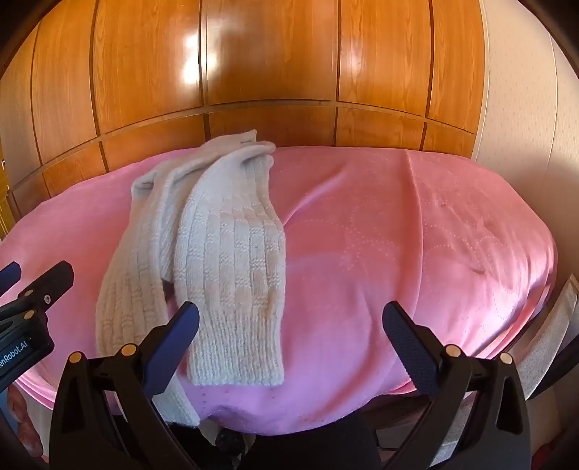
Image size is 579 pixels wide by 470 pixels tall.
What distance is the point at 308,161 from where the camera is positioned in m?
0.450

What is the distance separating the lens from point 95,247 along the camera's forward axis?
0.808ft

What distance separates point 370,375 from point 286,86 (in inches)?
24.33

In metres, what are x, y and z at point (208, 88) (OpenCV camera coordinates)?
(-0.202, -0.389, 0.450)

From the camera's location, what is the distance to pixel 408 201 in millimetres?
325

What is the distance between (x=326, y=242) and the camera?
25.2 centimetres

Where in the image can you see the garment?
(216, 249)

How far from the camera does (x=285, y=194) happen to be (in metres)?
0.338

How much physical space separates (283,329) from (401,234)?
19.2 cm

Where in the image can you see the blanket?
(417,235)

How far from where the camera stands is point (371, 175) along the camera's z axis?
0.400 meters

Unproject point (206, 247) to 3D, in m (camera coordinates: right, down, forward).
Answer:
(-0.071, 0.007, 0.189)

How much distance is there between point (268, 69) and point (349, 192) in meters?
0.403

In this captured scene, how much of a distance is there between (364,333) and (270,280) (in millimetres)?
92

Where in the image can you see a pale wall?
[524, 107]

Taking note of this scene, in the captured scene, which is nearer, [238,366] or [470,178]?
[238,366]

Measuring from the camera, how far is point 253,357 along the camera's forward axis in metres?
0.146

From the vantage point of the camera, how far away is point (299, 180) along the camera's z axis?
375 millimetres

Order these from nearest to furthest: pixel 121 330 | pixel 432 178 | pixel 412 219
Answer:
1. pixel 121 330
2. pixel 412 219
3. pixel 432 178

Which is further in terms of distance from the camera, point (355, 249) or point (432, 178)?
point (432, 178)
